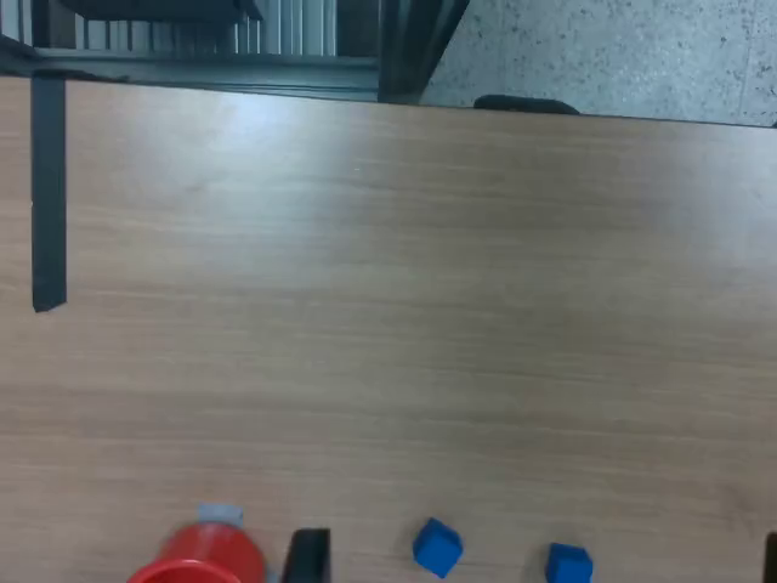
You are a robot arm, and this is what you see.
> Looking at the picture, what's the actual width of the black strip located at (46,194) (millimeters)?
23 mm
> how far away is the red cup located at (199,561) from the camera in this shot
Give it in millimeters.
469 mm
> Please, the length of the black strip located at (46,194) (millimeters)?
156 mm
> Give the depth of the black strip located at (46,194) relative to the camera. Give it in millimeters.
506 mm
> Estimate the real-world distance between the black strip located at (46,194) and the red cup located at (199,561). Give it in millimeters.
263 mm
